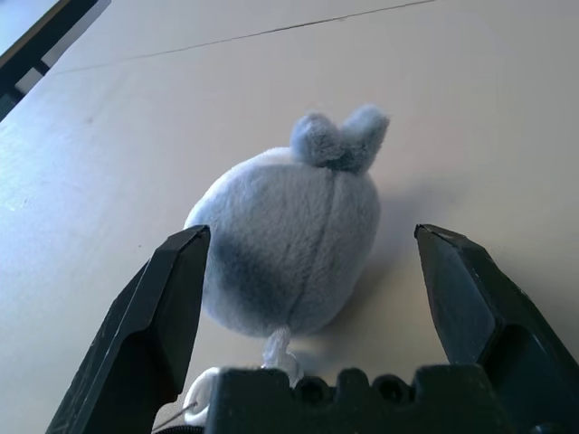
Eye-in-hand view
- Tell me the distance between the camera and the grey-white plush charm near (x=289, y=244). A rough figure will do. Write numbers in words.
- Thirteen centimetres.
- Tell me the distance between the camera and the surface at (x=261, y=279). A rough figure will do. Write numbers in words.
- Thirteen centimetres.
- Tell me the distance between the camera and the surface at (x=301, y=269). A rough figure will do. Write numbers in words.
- Thirteen centimetres.
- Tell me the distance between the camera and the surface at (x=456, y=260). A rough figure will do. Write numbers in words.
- Ten centimetres.
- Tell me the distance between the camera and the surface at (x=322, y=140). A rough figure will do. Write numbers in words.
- Twelve centimetres.
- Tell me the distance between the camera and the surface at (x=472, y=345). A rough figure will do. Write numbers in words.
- Eight centimetres.
